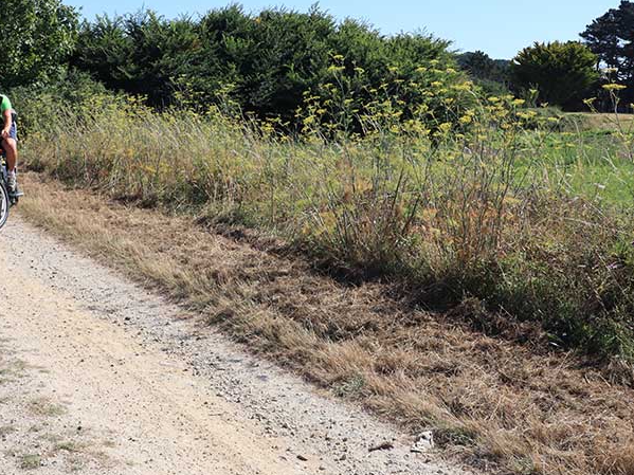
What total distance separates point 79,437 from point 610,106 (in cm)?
612

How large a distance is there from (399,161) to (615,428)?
386cm

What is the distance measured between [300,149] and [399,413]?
230 inches

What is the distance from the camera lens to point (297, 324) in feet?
21.0

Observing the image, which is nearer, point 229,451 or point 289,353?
point 229,451

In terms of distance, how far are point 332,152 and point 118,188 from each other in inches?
189

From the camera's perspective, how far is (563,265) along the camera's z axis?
20.4 feet

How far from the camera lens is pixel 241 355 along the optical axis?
19.8 feet

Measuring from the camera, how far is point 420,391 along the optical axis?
519 centimetres

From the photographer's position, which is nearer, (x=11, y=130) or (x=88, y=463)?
(x=88, y=463)

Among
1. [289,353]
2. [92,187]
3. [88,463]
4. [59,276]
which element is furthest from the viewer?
[92,187]

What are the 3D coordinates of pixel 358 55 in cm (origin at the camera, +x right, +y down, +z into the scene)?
(137, -610, 2774)

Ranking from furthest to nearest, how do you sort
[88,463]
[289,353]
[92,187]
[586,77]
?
1. [586,77]
2. [92,187]
3. [289,353]
4. [88,463]

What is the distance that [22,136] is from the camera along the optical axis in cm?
2140

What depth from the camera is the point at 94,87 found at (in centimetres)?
2432

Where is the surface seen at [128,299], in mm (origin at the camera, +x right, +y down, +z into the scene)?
(-1723, 571, 7511)

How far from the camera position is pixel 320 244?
798 cm

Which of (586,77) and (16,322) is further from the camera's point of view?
(586,77)

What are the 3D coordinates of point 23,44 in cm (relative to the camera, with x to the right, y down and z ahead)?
(-850, -559, 2355)

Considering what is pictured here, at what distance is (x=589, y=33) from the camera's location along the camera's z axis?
49717mm

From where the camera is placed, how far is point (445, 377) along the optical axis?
5375 mm

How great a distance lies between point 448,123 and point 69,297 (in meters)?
4.10

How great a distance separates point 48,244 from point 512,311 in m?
5.99
